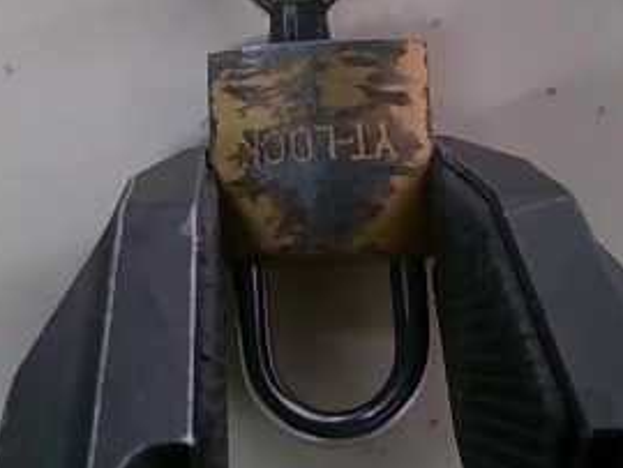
**Report the depth value at the brass padlock near (317, 153).
Options: 6 cm | 9 cm**
9 cm

**From the camera, how far is pixel (38, 453)?
Options: 4 cm | 17 cm | 10 cm | 6 cm**
6 cm

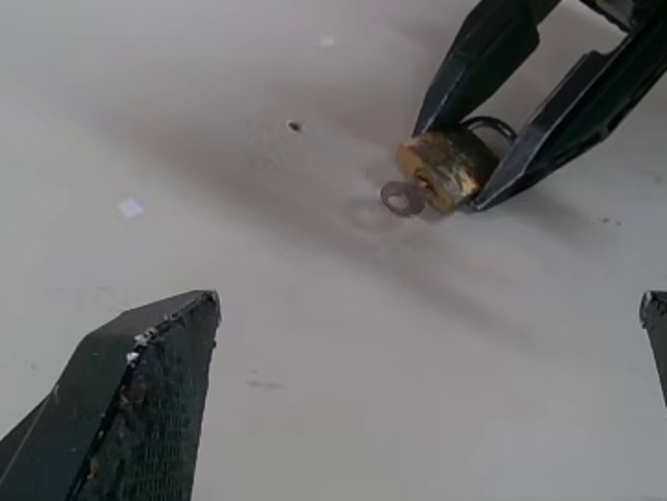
**Report the depth value at the padlock near (442, 165).
Options: 29 cm | 42 cm | 20 cm**
20 cm

**From the camera, how far is pixel (355, 104)?
Options: 13 cm | 23 cm**
23 cm

